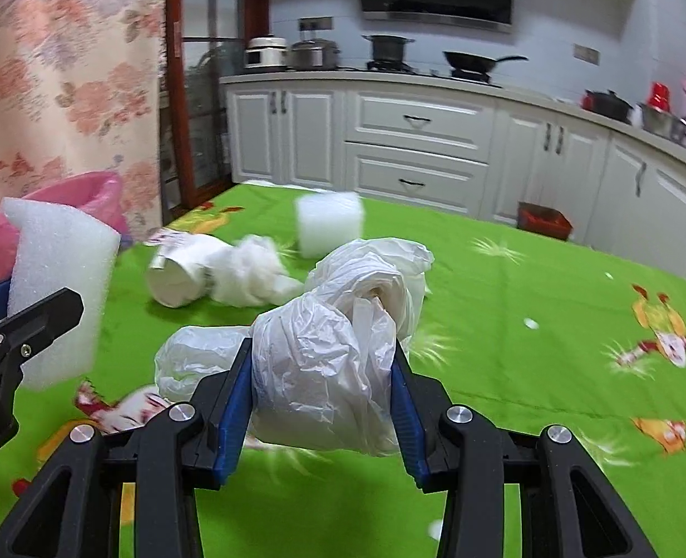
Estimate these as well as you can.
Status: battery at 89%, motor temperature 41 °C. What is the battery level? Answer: The battery level is 89%.
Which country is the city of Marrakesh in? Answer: Marrakesh is in Morocco.
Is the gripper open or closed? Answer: The gripper is partly open, with its jaws on either side of something.
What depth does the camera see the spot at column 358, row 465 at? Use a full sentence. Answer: The camera's distance to the spot at column 358, row 465 comes out to 17.5 cm.
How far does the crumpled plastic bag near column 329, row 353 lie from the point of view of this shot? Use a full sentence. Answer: The crumpled plastic bag near column 329, row 353 is at a depth of 9.7 cm.
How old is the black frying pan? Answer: I can't tell the pan's age from a photo.
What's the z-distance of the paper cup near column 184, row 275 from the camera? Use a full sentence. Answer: Judging by eye, the paper cup near column 184, row 275 is 26.0 cm from the camera.
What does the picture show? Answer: A gripper holds a crumpled white plastic bag over a table with a green patterned cover, with white kitchen cabinets and cookware in the background.
